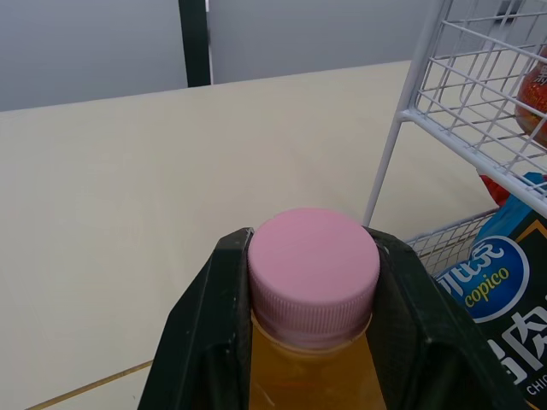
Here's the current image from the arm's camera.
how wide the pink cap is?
Around 2.7 cm.
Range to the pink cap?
Around 7.5 cm.
